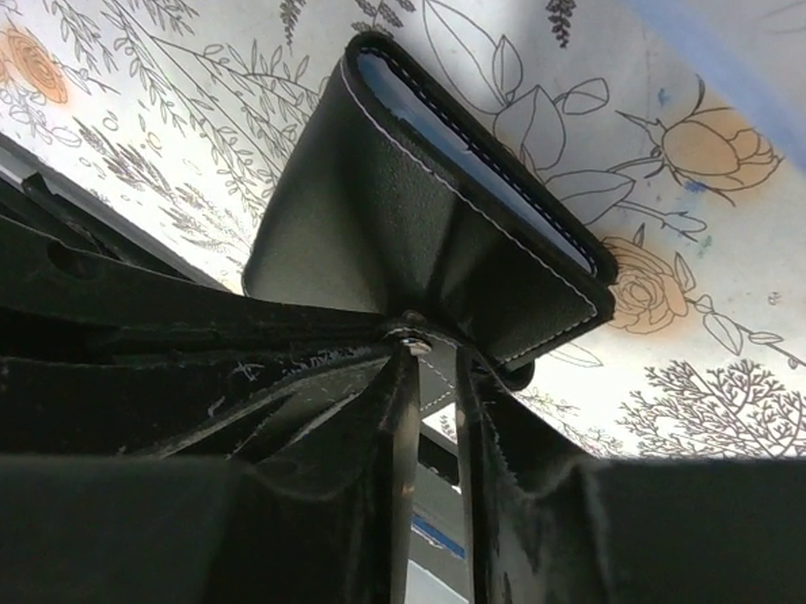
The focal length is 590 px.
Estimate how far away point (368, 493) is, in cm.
6.1
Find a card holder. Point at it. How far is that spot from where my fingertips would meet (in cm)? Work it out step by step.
Where the fingertips would meet: pixel (436, 357), depth ≈ 14.9 cm
Card holder: pixel (415, 224), depth ≈ 12.5 cm
Forward = object depth − fingertip depth = 12.5 − 14.9 = -2.4 cm
Right of the fingertips ≈ -0.4 cm
Down from the fingertips ≈ -3.1 cm
Distance = √(forward² + right² + down²) = √((-2.4)² + (-0.4)² + (-3.1)²) = 3.9 cm
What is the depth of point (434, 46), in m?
0.116
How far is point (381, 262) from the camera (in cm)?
14.0
